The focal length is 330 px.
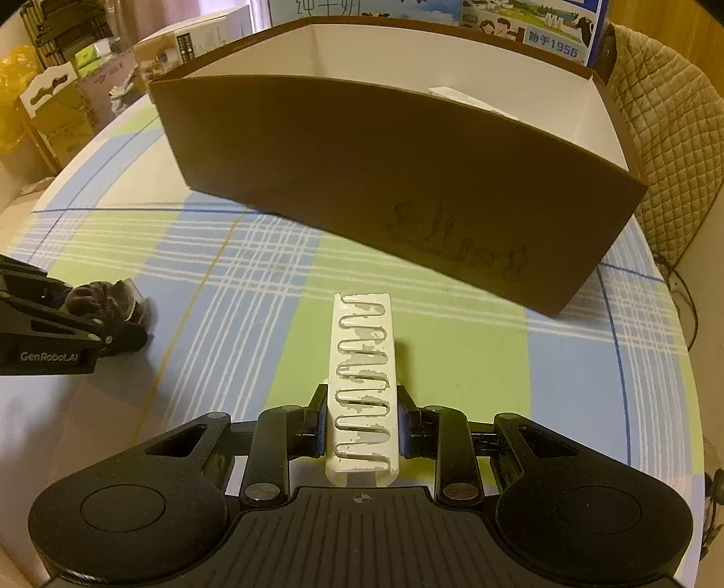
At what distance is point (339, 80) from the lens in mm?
140

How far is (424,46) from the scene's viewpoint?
0.287 m

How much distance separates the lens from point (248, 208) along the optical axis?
0.876ft

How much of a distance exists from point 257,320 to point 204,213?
132mm

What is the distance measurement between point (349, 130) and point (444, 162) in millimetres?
54

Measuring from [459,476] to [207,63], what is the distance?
35.1 centimetres

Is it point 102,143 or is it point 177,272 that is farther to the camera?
point 102,143

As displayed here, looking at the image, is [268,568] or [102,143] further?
[102,143]

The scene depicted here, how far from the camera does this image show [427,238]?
205 millimetres

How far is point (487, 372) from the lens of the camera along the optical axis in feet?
0.610

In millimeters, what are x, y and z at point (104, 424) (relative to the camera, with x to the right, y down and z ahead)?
(-169, 73, 166)

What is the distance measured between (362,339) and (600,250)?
133mm

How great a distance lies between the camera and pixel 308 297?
21.7 centimetres

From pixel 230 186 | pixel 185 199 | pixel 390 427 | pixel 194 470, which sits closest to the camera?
pixel 194 470

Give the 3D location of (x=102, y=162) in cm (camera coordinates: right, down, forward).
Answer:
(-37.7, -22.0, 34.8)

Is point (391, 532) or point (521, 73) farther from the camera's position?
point (521, 73)

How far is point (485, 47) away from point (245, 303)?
347mm

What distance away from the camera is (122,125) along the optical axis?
1.341 ft

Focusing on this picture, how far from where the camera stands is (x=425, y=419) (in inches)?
3.94

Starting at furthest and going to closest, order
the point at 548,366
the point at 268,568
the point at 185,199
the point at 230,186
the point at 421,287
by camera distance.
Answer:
the point at 185,199, the point at 230,186, the point at 421,287, the point at 548,366, the point at 268,568

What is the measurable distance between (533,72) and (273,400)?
0.386 meters

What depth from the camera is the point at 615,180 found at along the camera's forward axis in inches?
4.38

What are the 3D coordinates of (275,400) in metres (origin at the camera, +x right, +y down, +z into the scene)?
(-0.048, 0.048, 0.179)
